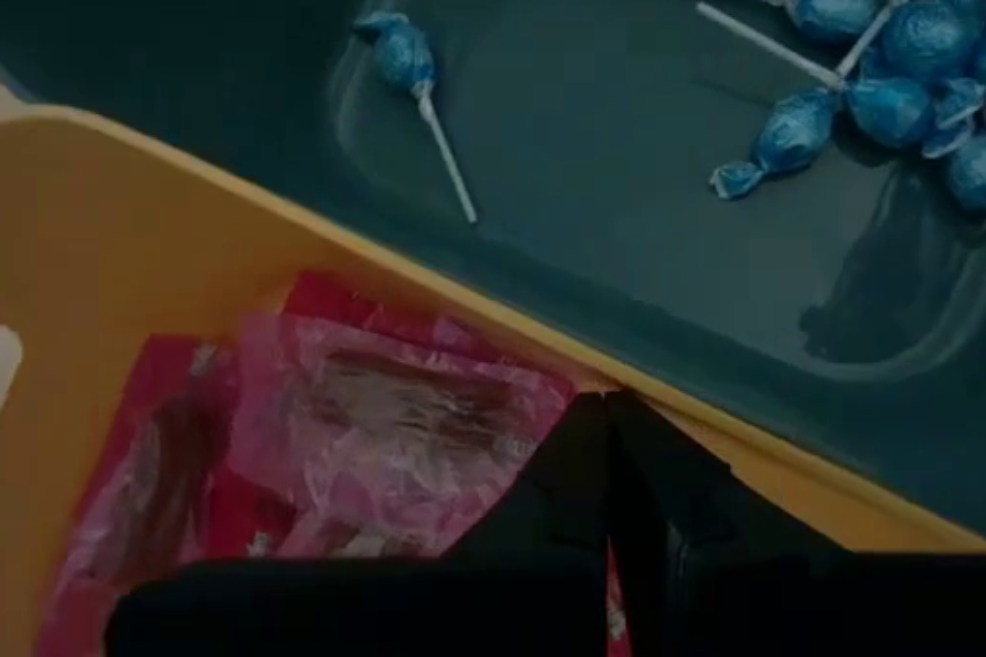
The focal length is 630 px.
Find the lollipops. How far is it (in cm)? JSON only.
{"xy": [921, 57], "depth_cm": 19.5}
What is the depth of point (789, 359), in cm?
20.8
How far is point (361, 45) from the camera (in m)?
0.241
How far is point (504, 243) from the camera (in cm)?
23.0
